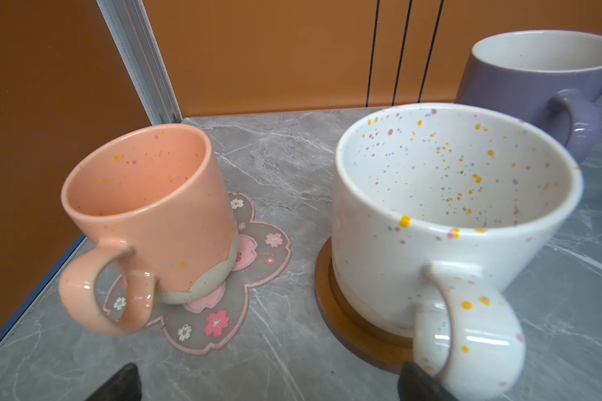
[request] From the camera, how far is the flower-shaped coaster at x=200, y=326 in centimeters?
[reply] about 19.0cm
